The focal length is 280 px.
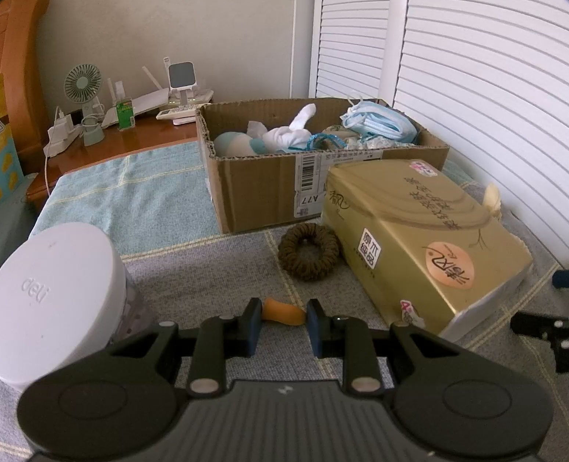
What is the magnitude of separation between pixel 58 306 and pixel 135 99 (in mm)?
802

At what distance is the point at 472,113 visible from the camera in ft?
0.998

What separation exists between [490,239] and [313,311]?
4.68 inches

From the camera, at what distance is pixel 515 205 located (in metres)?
0.272

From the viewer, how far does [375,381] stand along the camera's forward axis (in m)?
0.059

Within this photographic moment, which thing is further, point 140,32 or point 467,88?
point 140,32

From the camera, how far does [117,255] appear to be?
11.1cm

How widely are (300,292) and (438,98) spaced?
398mm

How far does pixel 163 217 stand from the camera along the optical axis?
23.6 cm

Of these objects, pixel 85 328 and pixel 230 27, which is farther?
pixel 230 27

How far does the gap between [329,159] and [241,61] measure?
2.545 ft

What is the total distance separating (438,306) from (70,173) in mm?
451

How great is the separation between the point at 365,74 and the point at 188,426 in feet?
2.302

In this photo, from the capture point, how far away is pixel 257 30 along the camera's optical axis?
703 mm

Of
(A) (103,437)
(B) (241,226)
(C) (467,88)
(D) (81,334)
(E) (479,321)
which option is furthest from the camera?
(C) (467,88)

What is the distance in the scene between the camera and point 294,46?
76.2cm

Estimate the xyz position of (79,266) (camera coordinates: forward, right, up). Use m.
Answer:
(0.100, -0.095, -0.015)

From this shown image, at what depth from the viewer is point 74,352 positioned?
71 millimetres

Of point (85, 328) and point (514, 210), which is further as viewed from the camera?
point (514, 210)

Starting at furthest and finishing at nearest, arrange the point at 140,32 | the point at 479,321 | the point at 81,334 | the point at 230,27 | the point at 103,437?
the point at 230,27, the point at 140,32, the point at 479,321, the point at 81,334, the point at 103,437

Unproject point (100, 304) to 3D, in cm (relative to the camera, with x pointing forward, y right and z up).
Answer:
(8.7, -7.3, -2.8)

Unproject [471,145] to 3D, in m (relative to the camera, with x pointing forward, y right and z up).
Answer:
(0.325, 0.278, 0.131)

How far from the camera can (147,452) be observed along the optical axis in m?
0.033
